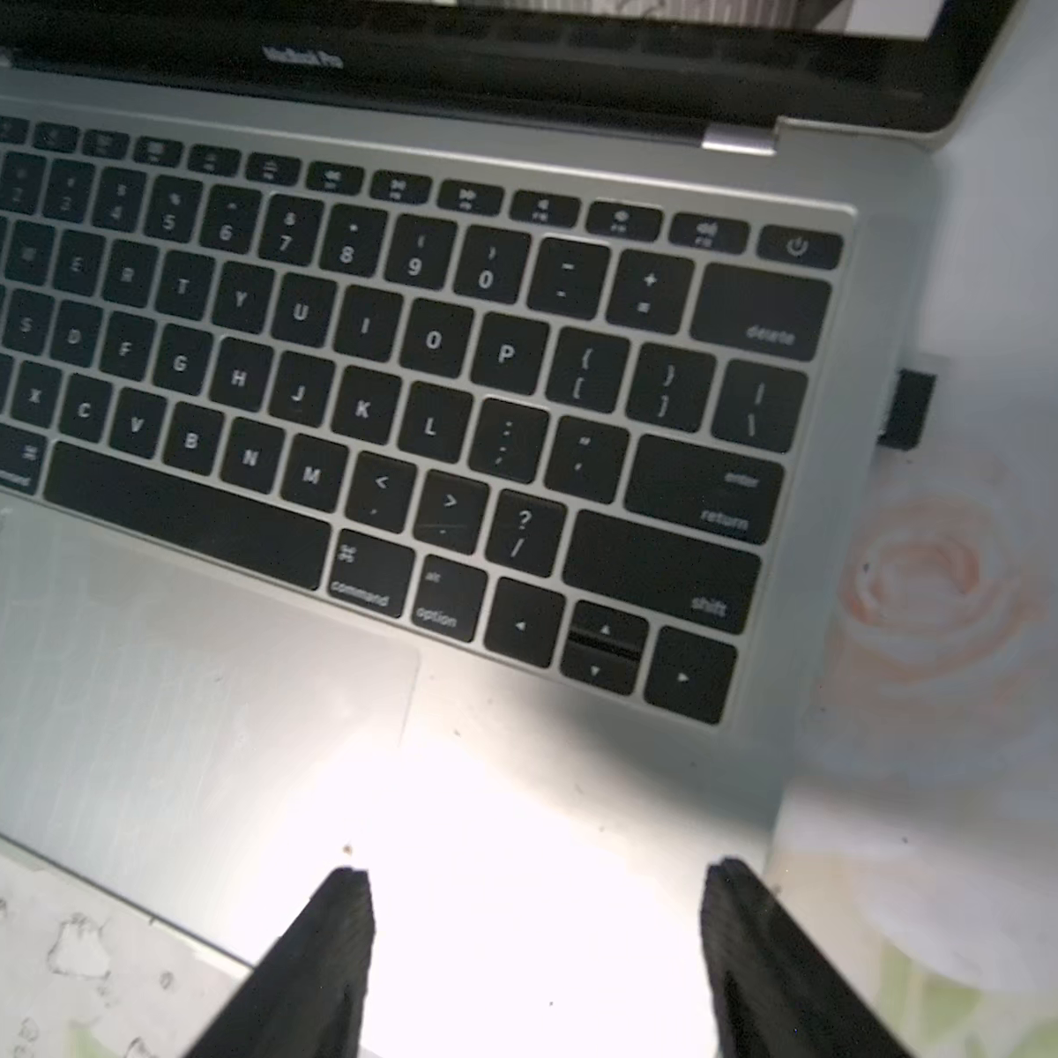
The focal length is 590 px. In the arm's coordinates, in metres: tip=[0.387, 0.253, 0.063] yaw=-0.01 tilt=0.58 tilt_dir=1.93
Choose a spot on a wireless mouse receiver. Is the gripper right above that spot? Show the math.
Wireless mouse receiver: at (907, 406)
Going straight down, the gripper lands at: (569, 800)
Gap right in the picture ≈ 0.071 m
Gap up in the picture ≈ 0.081 m
Picture right, in the arm's axes = (cos(yaw), sin(yaw)) = (cos(-0.01), sin(-0.01)) = (1.000, -0.010)
Picture up, in the arm's axes = (-sin(yaw), cos(yaw)) = (0.010, 1.000)
Move = gap right · picture right + gap up · picture up = 0.071 · (1.000, -0.010) + 0.081 · (0.010, 1.000) = (0.072, 0.080) m
Goal = tip + move = (0.387, 0.253) + (0.072, 0.080) = (0.459, 0.333) m
Length of the move = √(0.072² + 0.080²) = 0.108 m
Lined up (within 0.02 m)? 0.108 ≥ 0.02, so no
